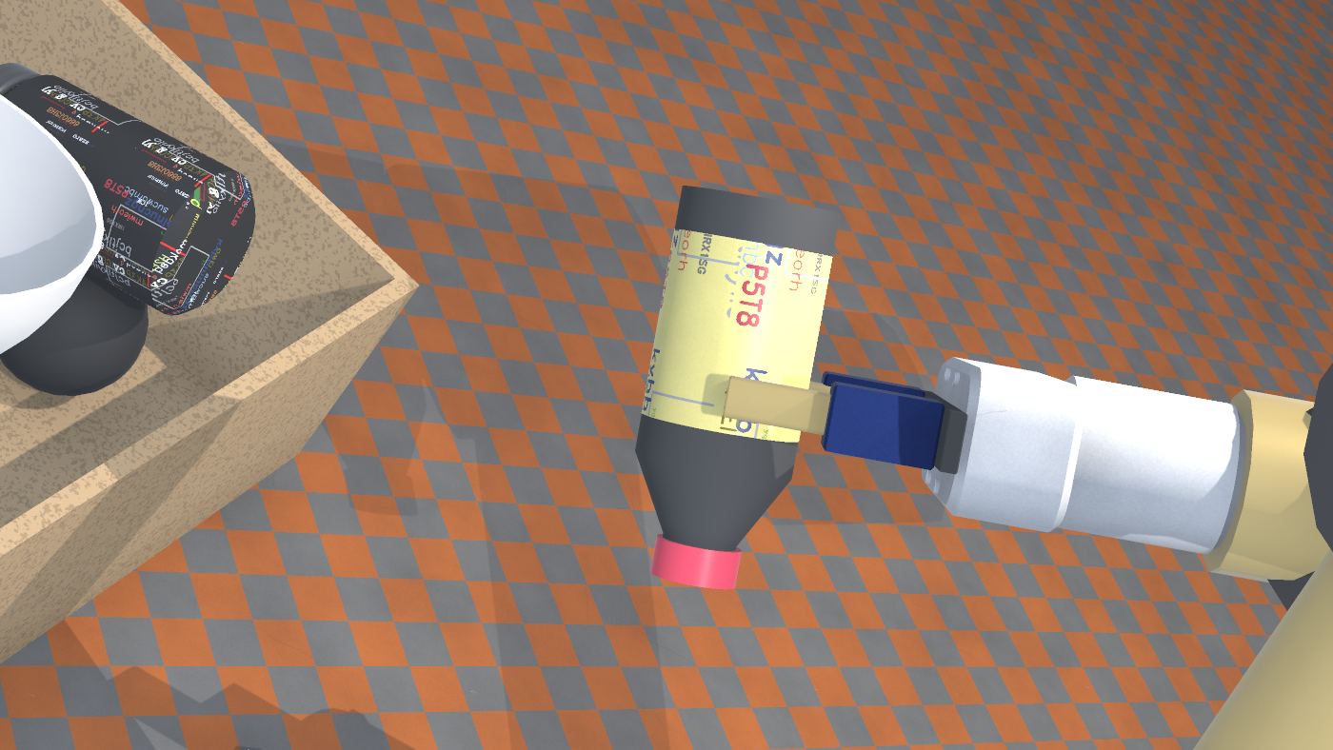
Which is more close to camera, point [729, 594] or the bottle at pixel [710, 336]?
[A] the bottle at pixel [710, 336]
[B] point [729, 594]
A
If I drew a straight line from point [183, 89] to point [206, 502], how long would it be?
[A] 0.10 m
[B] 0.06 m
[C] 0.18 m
C
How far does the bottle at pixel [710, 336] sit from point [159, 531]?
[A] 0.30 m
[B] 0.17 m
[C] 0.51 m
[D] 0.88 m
A
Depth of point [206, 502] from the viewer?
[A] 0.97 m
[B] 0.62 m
A
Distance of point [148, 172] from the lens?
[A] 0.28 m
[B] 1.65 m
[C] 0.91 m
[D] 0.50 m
C
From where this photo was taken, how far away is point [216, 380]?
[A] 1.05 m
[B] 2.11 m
A
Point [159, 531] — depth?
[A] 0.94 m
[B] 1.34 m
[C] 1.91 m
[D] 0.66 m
A
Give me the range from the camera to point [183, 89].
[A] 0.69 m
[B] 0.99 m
B
